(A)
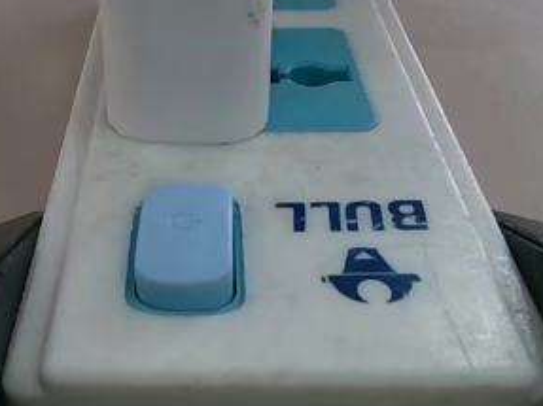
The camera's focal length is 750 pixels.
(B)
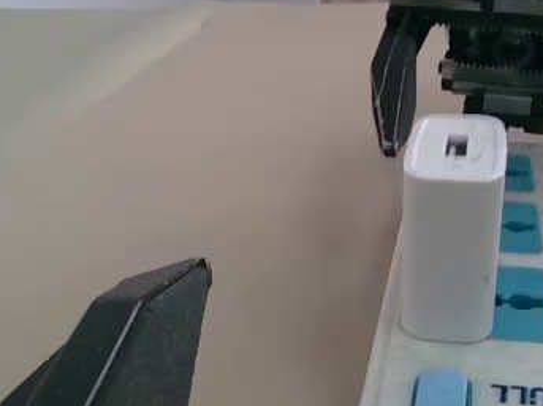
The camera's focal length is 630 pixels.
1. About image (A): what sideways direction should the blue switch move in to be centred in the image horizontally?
right
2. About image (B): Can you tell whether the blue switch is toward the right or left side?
right
